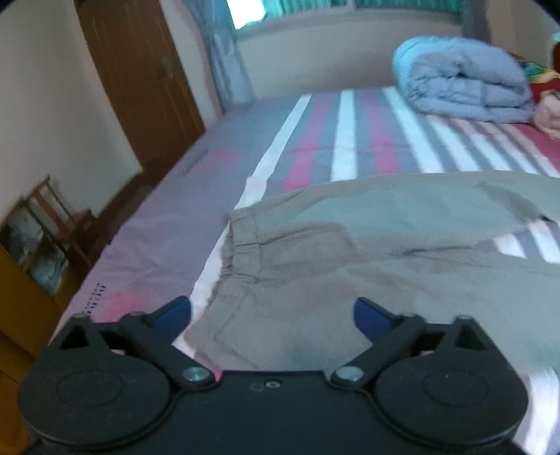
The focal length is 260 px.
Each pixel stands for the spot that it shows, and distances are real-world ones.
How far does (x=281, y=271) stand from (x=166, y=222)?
26.7 cm

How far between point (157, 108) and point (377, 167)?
1.986 metres

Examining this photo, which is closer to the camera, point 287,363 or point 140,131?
point 287,363

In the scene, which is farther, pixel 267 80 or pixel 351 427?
pixel 267 80

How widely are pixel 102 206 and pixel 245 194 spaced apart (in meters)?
2.083

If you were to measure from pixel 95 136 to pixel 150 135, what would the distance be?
52.0 centimetres

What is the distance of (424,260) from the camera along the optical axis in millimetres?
266

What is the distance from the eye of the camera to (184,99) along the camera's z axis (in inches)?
66.27

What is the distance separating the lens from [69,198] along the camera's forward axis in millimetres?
1593

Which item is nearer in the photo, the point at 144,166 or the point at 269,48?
the point at 269,48

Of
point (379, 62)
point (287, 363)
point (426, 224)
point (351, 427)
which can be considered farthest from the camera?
point (379, 62)

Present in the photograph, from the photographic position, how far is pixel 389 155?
48.1cm

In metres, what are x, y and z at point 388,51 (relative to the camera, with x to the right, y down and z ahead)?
(0.697, -1.133, 1.123)

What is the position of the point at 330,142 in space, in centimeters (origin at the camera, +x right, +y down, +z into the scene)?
(13.6, -22.7, 55.7)

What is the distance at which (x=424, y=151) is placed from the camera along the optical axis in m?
0.469

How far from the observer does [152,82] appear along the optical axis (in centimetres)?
160.3

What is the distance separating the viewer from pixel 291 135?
618 mm

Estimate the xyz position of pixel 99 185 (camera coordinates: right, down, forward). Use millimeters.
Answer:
(-1519, -493, 1872)

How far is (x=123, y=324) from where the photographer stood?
83 millimetres

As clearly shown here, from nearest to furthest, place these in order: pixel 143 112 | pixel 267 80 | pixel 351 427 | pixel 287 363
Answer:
pixel 351 427 → pixel 287 363 → pixel 267 80 → pixel 143 112

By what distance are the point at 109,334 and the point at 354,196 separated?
1.168 ft

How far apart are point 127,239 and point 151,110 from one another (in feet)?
6.209

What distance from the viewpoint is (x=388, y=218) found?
1.043 feet
